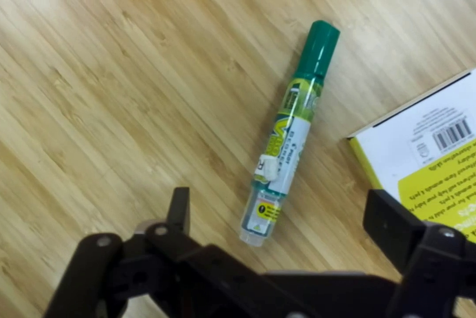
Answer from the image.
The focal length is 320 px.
I'm about to grab the green marker. How wide is it? about 2 cm
What is the real-world size of the green marker at its longest? about 13 cm
